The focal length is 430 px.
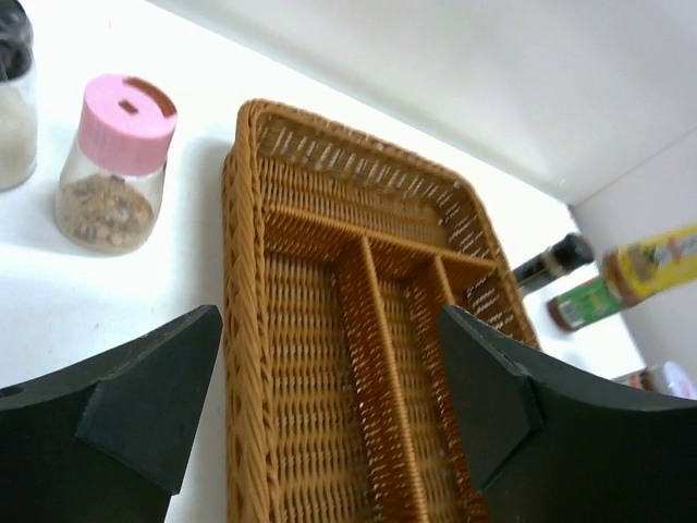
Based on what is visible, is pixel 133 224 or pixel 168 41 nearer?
pixel 133 224

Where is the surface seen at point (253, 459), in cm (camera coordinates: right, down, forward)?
(-4.4, 9.6, 21.2)

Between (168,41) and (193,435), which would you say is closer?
(193,435)

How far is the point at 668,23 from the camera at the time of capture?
548 millimetres

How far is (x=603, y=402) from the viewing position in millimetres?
61

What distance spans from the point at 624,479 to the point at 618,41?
0.697 metres

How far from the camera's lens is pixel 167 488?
107 millimetres

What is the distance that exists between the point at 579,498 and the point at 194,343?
0.334ft

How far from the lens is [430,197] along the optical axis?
501 mm

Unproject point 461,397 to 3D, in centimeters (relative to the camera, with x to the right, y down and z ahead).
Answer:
(3.4, 3.6, 11.9)

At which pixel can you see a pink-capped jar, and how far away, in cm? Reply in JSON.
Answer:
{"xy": [118, 163], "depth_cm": 22.8}

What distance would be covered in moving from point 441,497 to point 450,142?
552 millimetres

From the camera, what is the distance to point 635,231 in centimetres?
77.1

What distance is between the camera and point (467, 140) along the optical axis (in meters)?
0.697

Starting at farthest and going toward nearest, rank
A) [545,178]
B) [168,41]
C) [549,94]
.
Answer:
[545,178]
[549,94]
[168,41]

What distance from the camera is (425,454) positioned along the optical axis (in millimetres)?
335

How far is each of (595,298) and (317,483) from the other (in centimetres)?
43.0

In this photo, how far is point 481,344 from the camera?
10.1 centimetres
